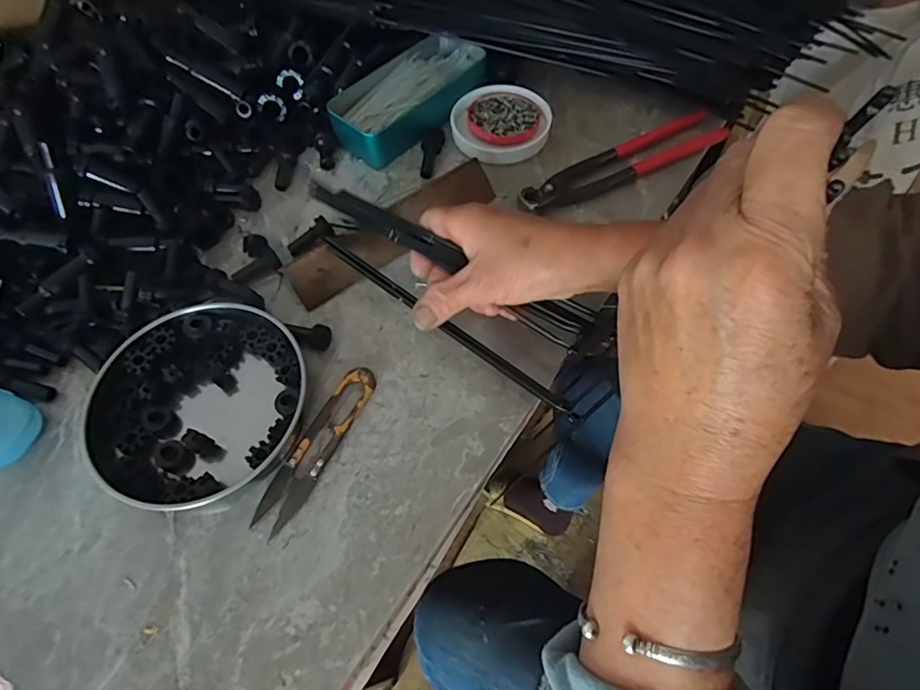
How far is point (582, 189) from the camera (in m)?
0.441
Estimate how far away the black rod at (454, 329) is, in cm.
37.4
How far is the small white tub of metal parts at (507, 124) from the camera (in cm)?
48.6
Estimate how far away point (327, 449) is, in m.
0.341
